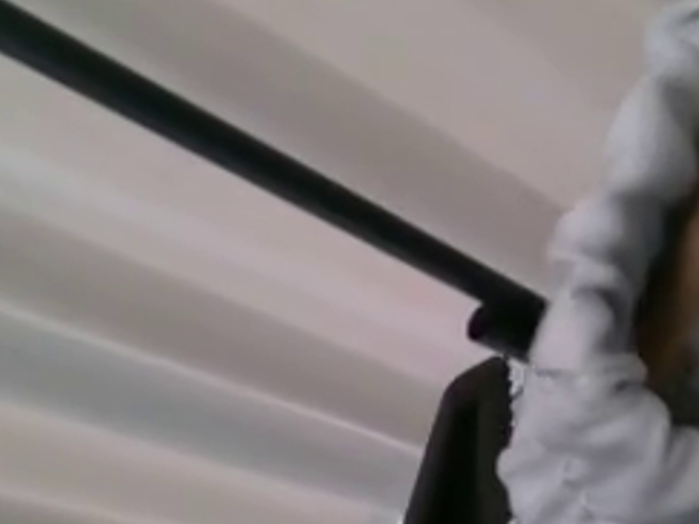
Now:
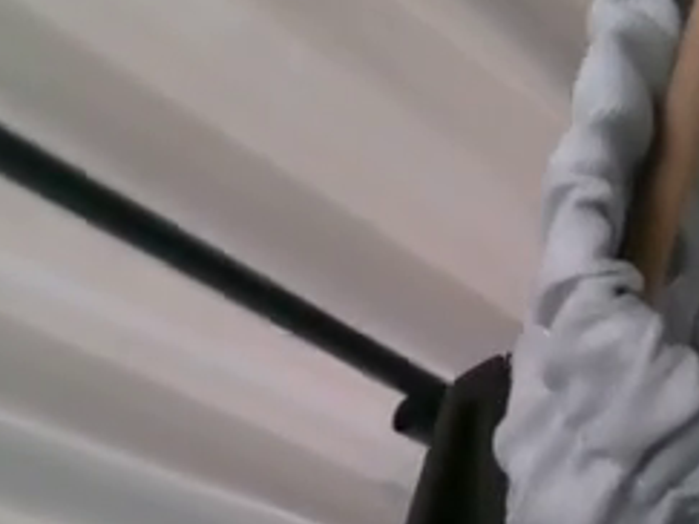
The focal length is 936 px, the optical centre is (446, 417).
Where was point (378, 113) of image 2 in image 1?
[440, 9]
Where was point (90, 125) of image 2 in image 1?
[146, 36]
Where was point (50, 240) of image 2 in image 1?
[113, 158]
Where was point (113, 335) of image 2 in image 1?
[181, 253]
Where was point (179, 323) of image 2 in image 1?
[246, 239]
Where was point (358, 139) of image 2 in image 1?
[420, 38]
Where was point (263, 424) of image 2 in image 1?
[333, 339]
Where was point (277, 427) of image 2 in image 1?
[347, 341]
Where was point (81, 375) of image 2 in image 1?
[152, 295]
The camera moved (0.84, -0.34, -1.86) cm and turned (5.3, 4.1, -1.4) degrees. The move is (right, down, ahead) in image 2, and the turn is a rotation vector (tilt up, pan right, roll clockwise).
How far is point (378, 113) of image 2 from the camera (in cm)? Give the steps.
In image 1: (440, 9)
Lens distortion: small
Corrected for the turn = (440, 9) rotated by (-5.3, -4.1, 1.4) degrees = (383, 107)
Shift in y = 107 - 113 = -6 px, too small to triangulate
Depth ≈ 120.9 cm
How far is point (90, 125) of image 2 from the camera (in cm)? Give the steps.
In image 1: (146, 36)
Lens distortion: small
Corrected for the turn = (146, 36) rotated by (-5.3, -4.1, 1.4) degrees = (90, 118)
Shift in y = 118 - 125 = -7 px, too small to triangulate
Depth ≈ 109.9 cm
